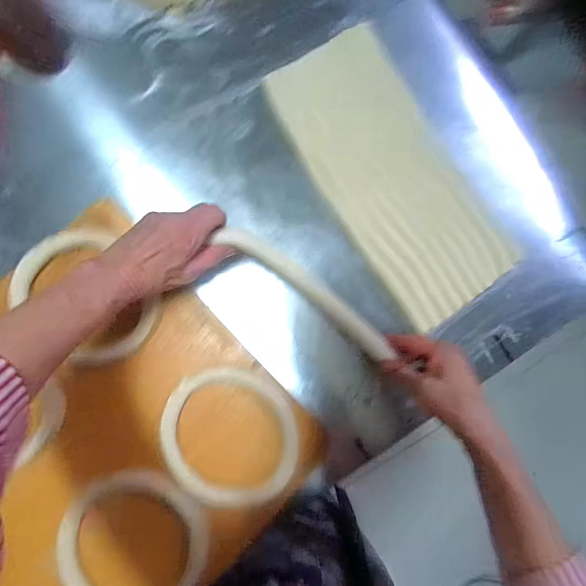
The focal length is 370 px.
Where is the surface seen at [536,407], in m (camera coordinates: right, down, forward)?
(0.426, 0.200, 0.650)

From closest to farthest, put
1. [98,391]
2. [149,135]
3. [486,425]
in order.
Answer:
1. [486,425]
2. [98,391]
3. [149,135]

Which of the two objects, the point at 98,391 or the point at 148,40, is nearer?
the point at 98,391

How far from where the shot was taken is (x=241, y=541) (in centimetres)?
44.7

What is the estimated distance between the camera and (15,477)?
44.4 cm

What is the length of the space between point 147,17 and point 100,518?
0.64 m

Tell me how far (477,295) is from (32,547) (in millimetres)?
634

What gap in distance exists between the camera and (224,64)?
19.68 inches

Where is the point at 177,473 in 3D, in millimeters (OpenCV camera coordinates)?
(-137, 214, 440)

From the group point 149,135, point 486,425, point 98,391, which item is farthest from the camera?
point 149,135

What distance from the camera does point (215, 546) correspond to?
0.43 m

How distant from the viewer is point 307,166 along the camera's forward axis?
19.69 inches

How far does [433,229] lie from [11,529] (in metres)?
0.63

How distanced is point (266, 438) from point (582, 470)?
52.1cm

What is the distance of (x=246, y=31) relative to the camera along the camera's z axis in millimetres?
511

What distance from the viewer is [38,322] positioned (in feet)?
0.93

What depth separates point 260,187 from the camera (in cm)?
50.1

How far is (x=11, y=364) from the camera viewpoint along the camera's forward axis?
9.97 inches

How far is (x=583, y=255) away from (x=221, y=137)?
52.0 cm

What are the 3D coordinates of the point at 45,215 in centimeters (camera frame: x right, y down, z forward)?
(-31.6, -9.8, 47.4)

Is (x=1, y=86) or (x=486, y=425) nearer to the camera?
(x=486, y=425)

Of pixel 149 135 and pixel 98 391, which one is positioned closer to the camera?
pixel 98 391

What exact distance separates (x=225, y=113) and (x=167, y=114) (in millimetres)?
75
